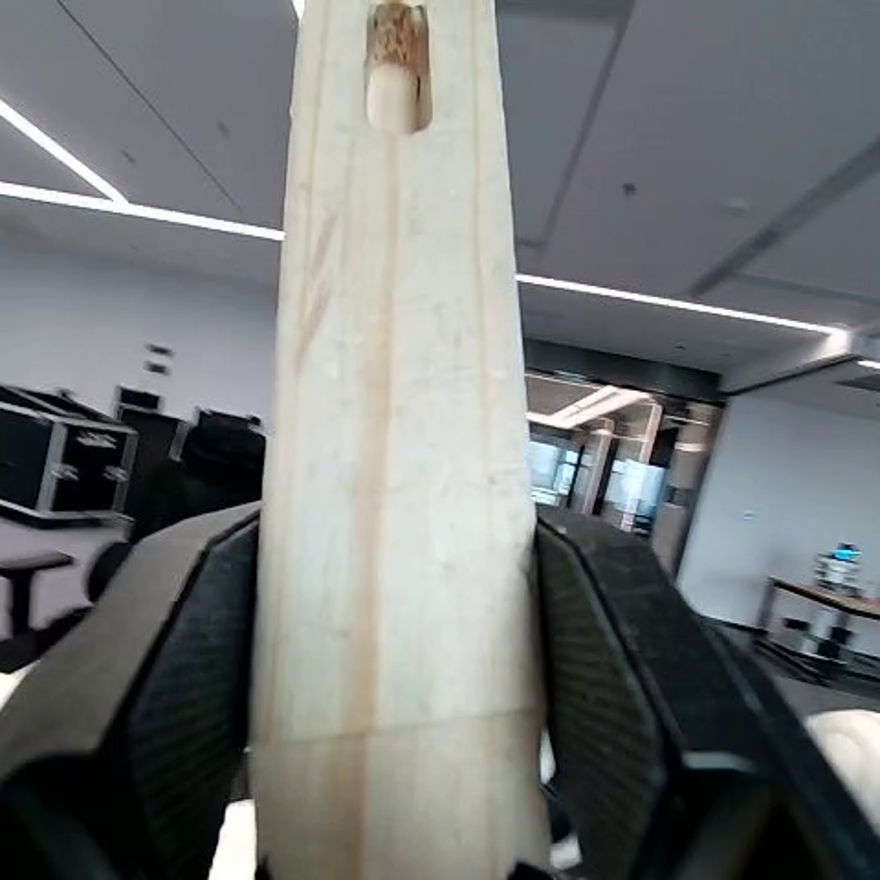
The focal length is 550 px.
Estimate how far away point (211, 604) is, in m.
0.066
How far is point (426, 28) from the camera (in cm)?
10.3
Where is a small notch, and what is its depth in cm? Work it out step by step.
Position in the image: (396, 83)
Edge pixels: (365, 66), (428, 66)
Apparent size = 428 - 365 = 63 px
Physical size ~ 1.2 cm
Depth = focal length * physical size / apparent size = 550 * 1.2 / 63 = 10.5 cm
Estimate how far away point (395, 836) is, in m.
0.068
